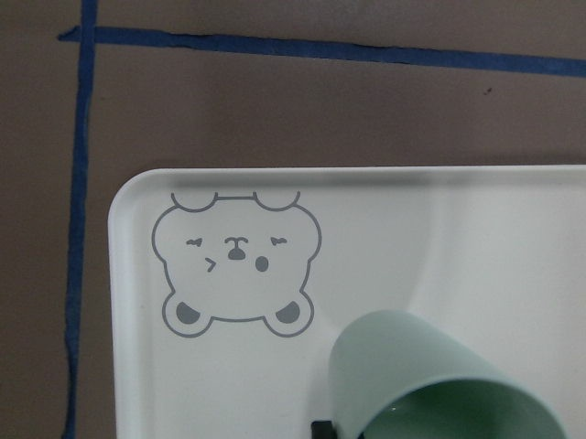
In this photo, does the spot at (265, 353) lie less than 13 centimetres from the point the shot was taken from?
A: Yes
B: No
B: No
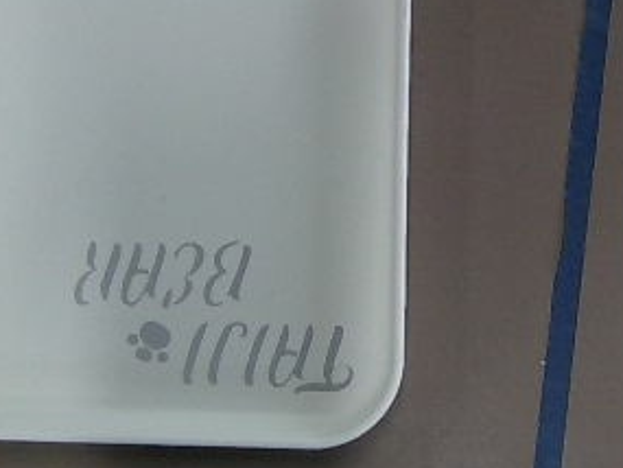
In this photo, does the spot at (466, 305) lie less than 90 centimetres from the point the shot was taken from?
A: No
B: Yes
B: Yes
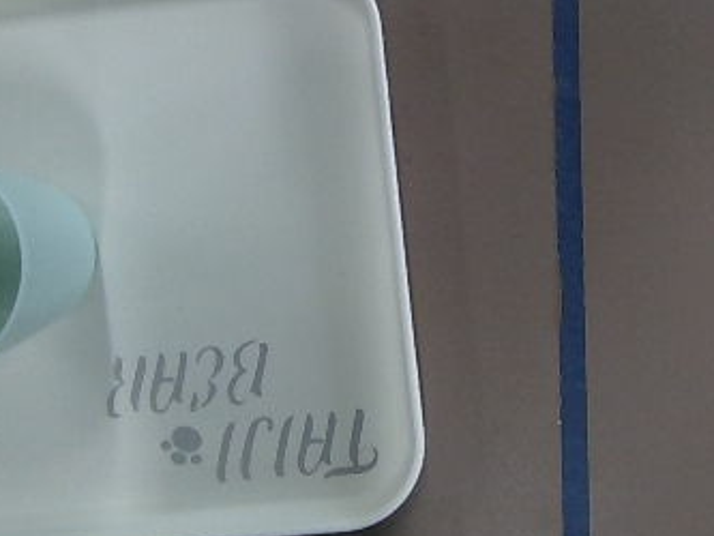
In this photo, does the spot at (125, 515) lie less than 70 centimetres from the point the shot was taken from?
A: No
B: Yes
B: Yes
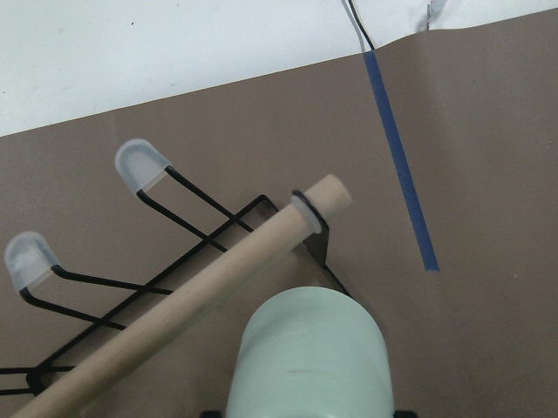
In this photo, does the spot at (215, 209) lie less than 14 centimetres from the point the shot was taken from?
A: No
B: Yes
A: No
